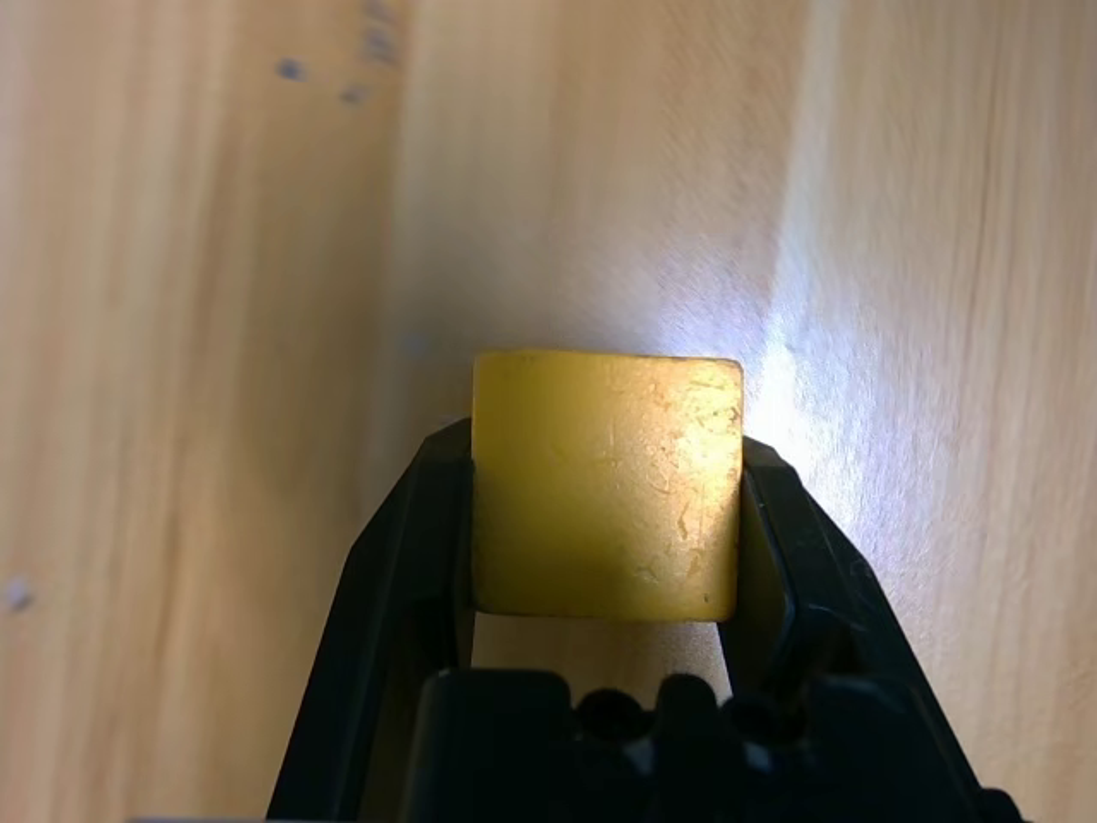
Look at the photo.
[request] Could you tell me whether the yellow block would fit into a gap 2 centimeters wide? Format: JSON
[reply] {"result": false}
